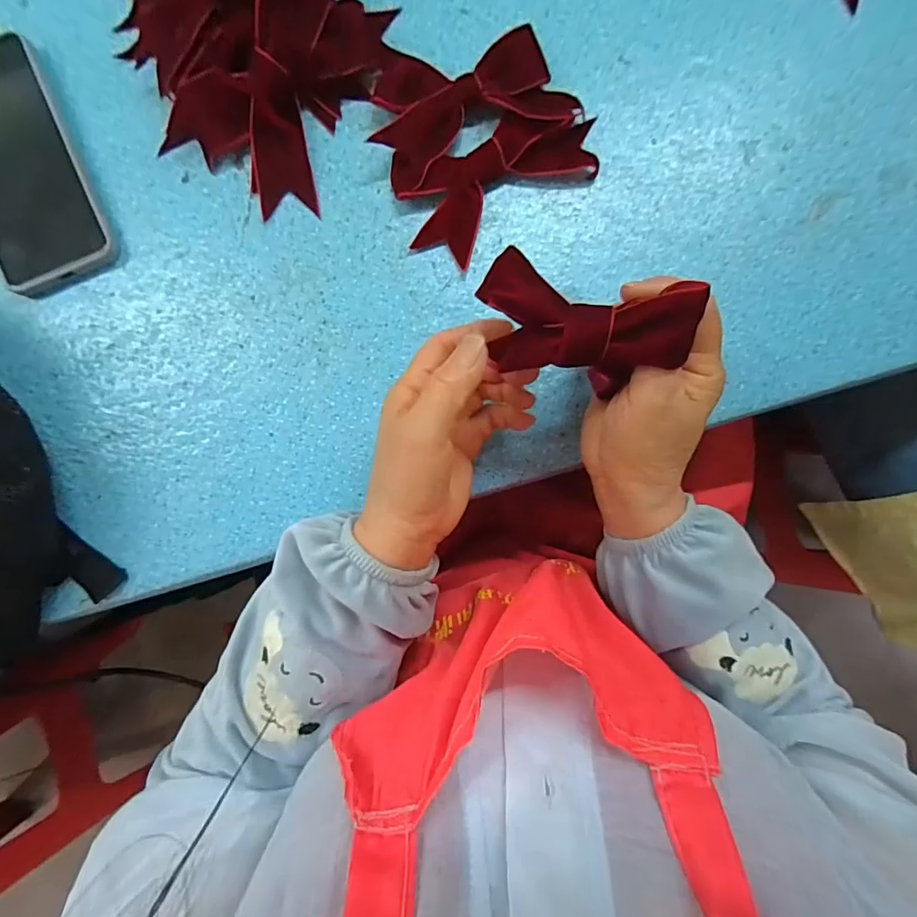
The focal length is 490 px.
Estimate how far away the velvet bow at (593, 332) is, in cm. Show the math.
Edge pixels: (476, 295), (696, 335)
Real span ≈ 11.2 cm
Span in the image = sqrt((696 - 476)^2 + (335 - 295)^2) = 224 px
Distance = focal length * real span / span in the image = 490 * 11.2 / 224 = 24.5 cm
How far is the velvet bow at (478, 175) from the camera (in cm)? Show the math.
Edge pixels: (410, 252), (595, 119)
Real span ≈ 15.3 cm
Span in the image = sqrt((595 - 410)^2 + (252 - 119)^2) = 228 px
Distance = focal length * real span / span in the image = 490 * 15.3 / 228 = 32.9 cm
